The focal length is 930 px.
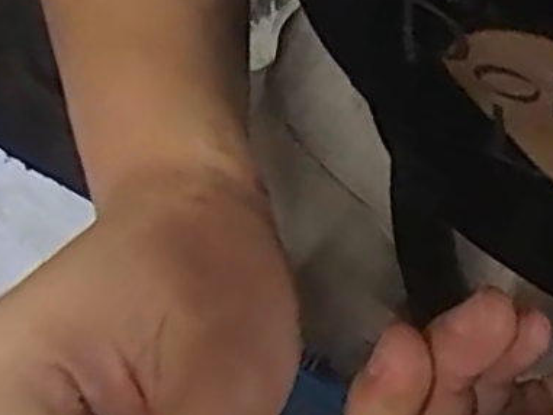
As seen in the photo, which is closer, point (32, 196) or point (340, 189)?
point (32, 196)

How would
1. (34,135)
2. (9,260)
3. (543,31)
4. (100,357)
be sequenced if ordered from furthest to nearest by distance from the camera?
(34,135), (9,260), (543,31), (100,357)

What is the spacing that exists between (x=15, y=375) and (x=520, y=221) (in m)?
0.26

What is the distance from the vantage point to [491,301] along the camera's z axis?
0.20 meters

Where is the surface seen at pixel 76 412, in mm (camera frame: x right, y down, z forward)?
(-37, 38, 174)

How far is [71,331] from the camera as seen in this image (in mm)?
176

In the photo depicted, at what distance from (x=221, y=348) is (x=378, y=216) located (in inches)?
9.69

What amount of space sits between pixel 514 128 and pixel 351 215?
16.2 centimetres

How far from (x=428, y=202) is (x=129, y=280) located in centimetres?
21.8

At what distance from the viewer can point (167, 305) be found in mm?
185

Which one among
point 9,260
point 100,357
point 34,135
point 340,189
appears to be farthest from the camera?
point 34,135

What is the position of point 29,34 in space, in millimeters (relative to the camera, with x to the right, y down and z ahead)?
(-225, -158, 844)

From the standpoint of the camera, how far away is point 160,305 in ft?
0.61

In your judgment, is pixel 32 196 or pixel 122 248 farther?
pixel 32 196

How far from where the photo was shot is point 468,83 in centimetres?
25.3

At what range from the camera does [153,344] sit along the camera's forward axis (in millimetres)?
185

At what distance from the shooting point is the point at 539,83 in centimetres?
23.2

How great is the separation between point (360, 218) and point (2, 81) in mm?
513

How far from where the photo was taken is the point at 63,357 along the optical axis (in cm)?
17.4

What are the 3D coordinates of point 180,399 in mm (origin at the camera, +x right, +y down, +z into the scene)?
(-18, 36, 177)

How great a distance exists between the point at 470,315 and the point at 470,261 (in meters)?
0.19

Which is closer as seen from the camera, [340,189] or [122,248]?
[122,248]

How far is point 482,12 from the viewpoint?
22.0cm
